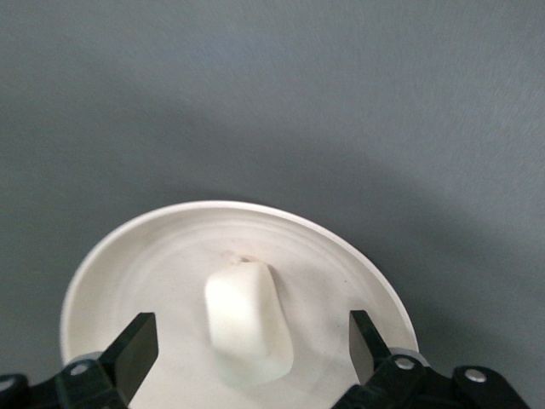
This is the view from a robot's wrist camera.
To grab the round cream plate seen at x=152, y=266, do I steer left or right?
left
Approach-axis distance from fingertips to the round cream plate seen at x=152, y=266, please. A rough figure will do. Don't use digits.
three centimetres
